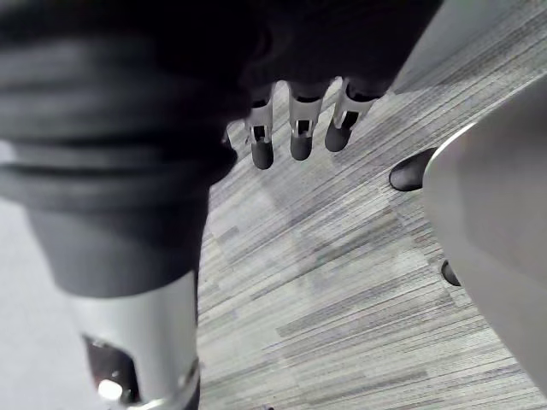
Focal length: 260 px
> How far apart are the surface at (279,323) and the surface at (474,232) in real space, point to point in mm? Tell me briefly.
Looks like 633 mm.
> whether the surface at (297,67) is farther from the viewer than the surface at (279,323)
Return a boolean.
false
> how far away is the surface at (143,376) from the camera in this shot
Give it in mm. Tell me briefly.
The depth is 73 mm.
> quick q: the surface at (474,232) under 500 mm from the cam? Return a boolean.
true
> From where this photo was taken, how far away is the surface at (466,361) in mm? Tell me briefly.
567 mm or so.
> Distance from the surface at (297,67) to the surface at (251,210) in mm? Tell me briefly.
About 658 mm.
